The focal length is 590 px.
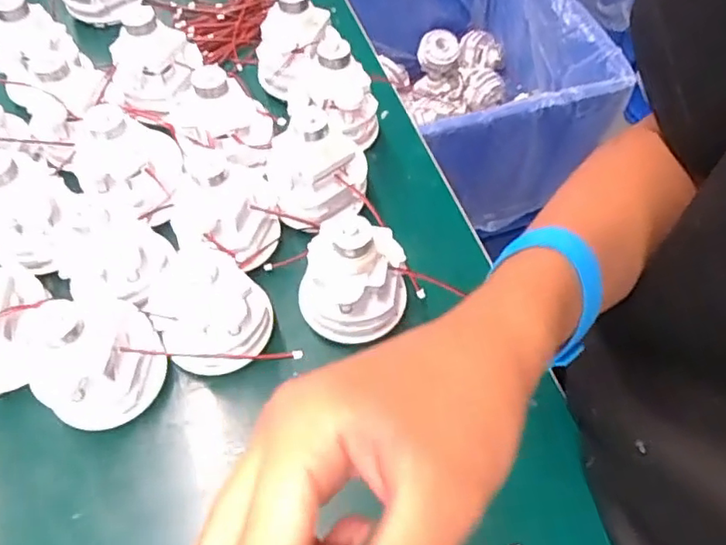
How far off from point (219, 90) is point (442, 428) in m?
0.303

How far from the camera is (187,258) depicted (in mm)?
389

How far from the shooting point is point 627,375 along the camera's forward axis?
0.294 metres

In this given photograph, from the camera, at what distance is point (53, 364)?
331 mm

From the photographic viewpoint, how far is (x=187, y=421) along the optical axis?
35.6 centimetres

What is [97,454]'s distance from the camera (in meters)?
0.343

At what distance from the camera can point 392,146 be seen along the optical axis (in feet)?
1.579

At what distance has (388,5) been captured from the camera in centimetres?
104.3

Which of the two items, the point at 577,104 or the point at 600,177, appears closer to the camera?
the point at 600,177

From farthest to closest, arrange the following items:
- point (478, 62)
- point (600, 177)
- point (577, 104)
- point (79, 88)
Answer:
1. point (478, 62)
2. point (577, 104)
3. point (79, 88)
4. point (600, 177)

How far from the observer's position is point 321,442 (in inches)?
6.36

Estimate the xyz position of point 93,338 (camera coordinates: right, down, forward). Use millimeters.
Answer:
(-158, 39, 339)

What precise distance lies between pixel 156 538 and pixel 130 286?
0.489 feet

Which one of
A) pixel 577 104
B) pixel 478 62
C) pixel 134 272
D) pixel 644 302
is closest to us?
pixel 644 302

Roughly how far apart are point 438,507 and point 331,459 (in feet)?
0.104

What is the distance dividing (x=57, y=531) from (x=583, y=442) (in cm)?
29.8

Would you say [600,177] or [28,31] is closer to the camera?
[600,177]

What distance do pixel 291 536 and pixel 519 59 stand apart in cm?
100.7

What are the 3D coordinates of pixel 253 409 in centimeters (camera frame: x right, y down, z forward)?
(-6.8, 8.6, 36.4)

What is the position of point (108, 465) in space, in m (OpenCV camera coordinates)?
(-0.150, 0.114, 0.341)

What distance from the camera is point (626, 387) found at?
0.294 metres

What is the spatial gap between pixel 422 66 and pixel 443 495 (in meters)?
1.050

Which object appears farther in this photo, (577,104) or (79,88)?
(577,104)
